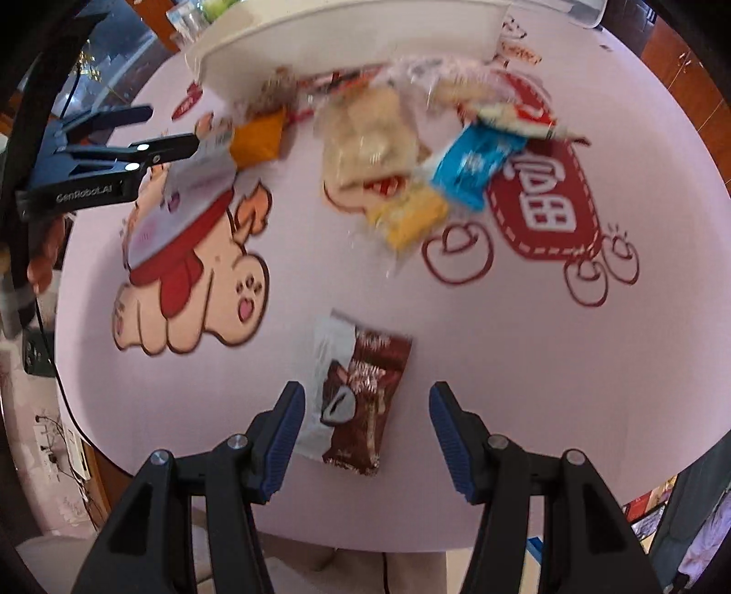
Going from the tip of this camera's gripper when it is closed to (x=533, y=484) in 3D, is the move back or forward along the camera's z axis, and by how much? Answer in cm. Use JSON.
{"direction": "back", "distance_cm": 6.8}

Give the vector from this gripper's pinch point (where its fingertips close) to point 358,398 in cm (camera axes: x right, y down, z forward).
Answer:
(-0.5, 0.6, 0.7)

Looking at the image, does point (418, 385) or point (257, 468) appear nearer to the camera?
point (257, 468)

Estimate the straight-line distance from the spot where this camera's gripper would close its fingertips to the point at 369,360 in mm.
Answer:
20

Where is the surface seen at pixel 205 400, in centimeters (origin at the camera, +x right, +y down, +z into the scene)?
(-11.7, 6.3, 17.3)

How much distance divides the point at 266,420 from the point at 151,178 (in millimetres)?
326

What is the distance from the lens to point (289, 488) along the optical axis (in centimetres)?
15.4

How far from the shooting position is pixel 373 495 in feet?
0.477

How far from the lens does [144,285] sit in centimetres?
20.1

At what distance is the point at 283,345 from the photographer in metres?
0.168

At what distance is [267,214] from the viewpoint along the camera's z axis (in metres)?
0.184

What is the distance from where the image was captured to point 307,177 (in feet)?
0.602

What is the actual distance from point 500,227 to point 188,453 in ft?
0.922

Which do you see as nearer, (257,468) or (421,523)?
(257,468)

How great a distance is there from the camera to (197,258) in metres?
0.191

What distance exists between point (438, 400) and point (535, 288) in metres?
0.100

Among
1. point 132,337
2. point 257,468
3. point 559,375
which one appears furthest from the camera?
point 132,337

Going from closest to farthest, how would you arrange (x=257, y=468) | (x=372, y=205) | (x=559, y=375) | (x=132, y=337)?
(x=257, y=468) < (x=559, y=375) < (x=372, y=205) < (x=132, y=337)

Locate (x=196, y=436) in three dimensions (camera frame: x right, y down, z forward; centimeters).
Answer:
(-13.1, 9.3, 17.0)

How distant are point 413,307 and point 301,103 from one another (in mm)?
215

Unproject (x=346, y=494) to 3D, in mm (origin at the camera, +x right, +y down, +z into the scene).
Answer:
(-13, 112, 148)

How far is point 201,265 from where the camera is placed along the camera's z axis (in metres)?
0.189

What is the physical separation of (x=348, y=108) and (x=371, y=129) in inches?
0.94

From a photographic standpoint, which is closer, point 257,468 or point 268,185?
point 257,468

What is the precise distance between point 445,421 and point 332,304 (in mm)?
98

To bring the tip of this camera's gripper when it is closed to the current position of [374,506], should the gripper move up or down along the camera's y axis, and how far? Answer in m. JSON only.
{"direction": "down", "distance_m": 0.083}

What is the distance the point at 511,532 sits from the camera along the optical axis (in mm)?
41
